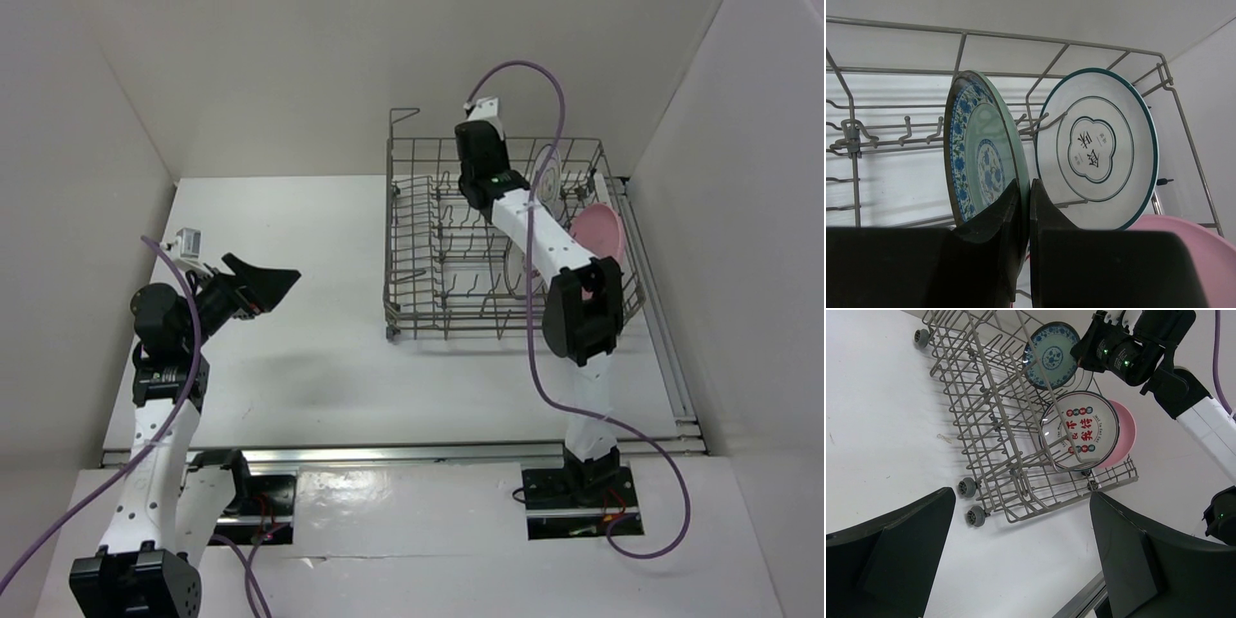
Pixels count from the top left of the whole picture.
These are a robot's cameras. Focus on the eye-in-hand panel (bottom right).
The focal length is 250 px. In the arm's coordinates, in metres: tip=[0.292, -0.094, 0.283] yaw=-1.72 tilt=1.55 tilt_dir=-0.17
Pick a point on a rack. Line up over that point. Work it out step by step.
Rack: at (992, 419)
Going straight down, the gripper lands at: (872, 578)
Error right in the image ≈ 0.110 m
Error up in the image ≈ 0.342 m
Image right, in the arm's axes = (cos(yaw), sin(yaw)) = (cos(-1.72), sin(-1.72)) = (-0.149, -0.989)
Image up, in the arm's axes = (-sin(yaw), cos(yaw)) = (0.989, -0.149)
Move = error right · image right + error up · image up = 0.110 · (-0.149, -0.989) + 0.342 · (0.989, -0.149) = (0.322, -0.160) m
New position = tip + move = (0.292, -0.094) + (0.322, -0.160) = (0.614, -0.254) m
Length of the move = √(0.322² + (-0.160)²) = 0.360 m
Lined up to begin with (within 0.02 m)? 0.360 ≥ 0.02, so no
